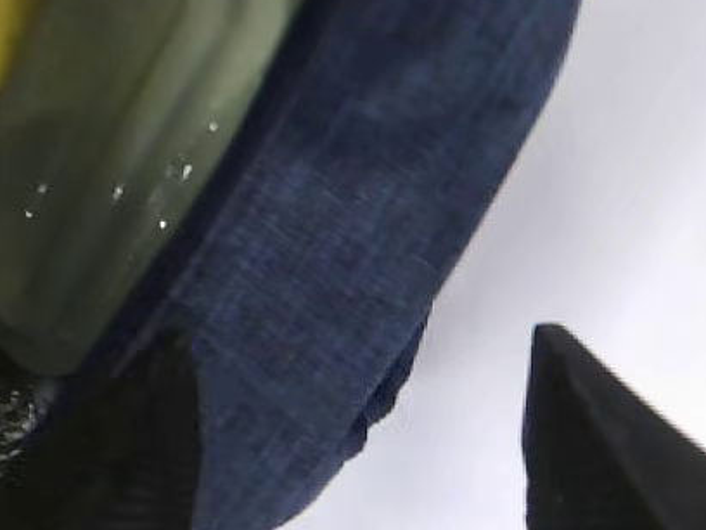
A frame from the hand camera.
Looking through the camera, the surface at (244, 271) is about 17.2 centimeters away.
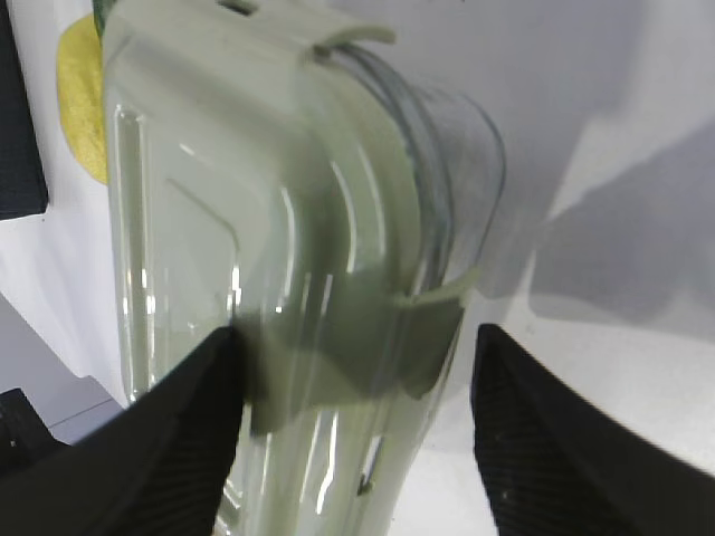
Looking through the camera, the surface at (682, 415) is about 12.4 centimeters away.
